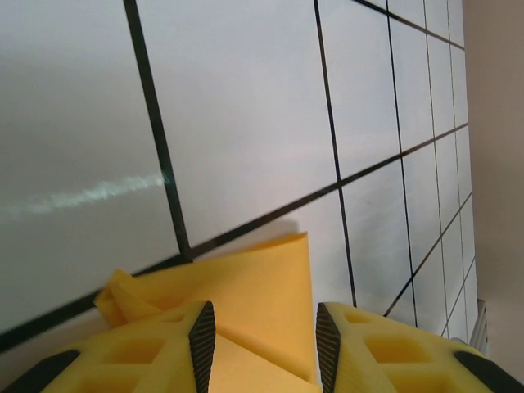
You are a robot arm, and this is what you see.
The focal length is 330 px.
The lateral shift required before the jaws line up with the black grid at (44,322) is 49 millimeters left.
